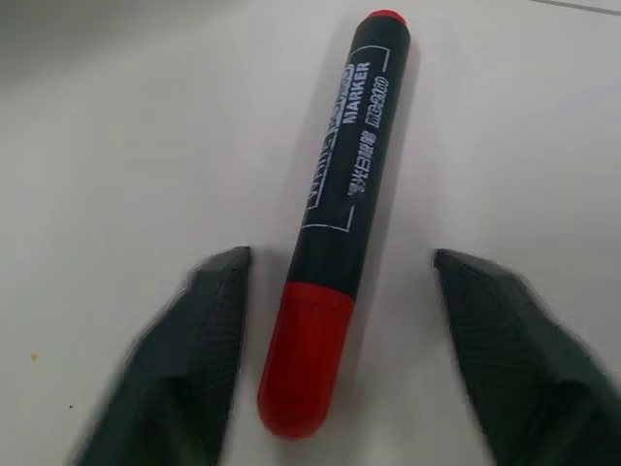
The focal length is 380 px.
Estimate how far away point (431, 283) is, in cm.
10.0
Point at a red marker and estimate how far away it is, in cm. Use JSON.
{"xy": [320, 291], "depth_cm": 9.0}
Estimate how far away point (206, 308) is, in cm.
6.8
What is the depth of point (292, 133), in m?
0.121
